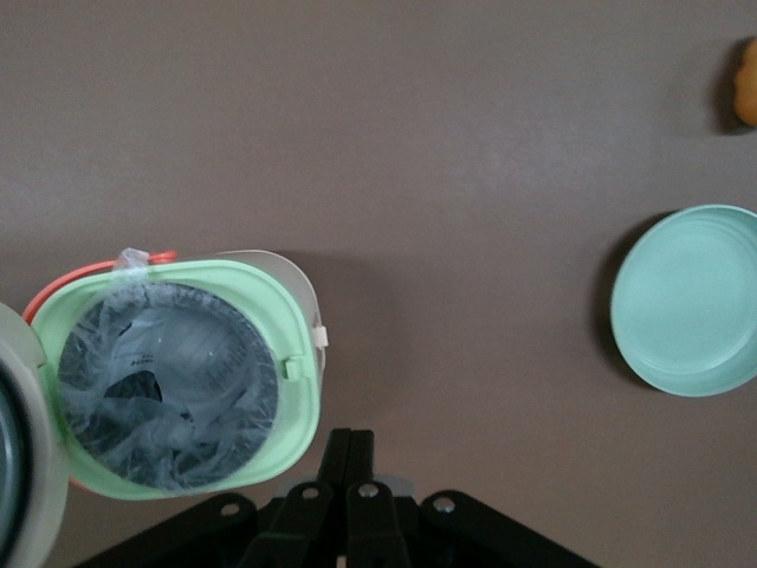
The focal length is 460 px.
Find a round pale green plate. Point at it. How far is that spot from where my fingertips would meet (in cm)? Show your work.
Where the fingertips would meet: pixel (355, 441), depth ≈ 15.5 cm
Round pale green plate: pixel (684, 292), depth ≈ 47.2 cm
Forward = object depth - fingertip depth = 47.2 - 15.5 = 31.7 cm
Right of the fingertips ≈ 32.3 cm
Down from the fingertips ≈ -4.5 cm
Straight-line distance = √(forward² + right² + down²) = √(31.7² + 32.3² + (-4.5)²) = 45.5 cm
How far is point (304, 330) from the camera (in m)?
0.303
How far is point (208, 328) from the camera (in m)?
0.282
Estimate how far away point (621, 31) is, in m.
0.437
